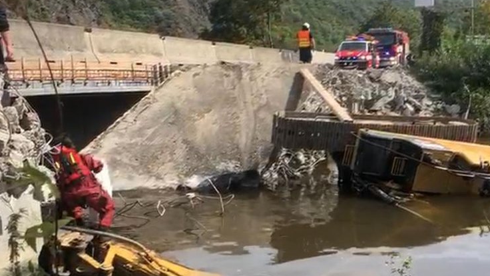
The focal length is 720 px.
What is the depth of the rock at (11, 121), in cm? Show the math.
Endpoints: (8, 106), (18, 132)
Real span ≈ 33.2 cm
Span in pixels = √((18 - 8)² + (132 - 106)²) = 28 px
Depth = focal length × real span / span in pixels = 720 × 33.2 / 28 = 853.7 cm
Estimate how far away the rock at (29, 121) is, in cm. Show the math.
Endpoints: (19, 122), (40, 122)
Real span ≈ 28.7 cm
Span in pixels = 40 - 19 = 21 px
Depth = focal length × real span / span in pixels = 720 × 28.7 / 21 = 984.0 cm
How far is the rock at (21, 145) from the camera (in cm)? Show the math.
Endpoints: (10, 137), (33, 150)
Real span ≈ 29.3 cm
Span in pixels = √((33 - 10)² + (150 - 137)²) = 26 px
Depth = focal length × real span / span in pixels = 720 × 29.3 / 26 = 811.4 cm
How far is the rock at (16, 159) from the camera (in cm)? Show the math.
Endpoints: (7, 154), (23, 164)
Real span ≈ 19.1 cm
Span in pixels = √((23 - 7)² + (164 - 154)²) = 19 px
Depth = focal length × real span / span in pixels = 720 × 19.1 / 19 = 723.8 cm
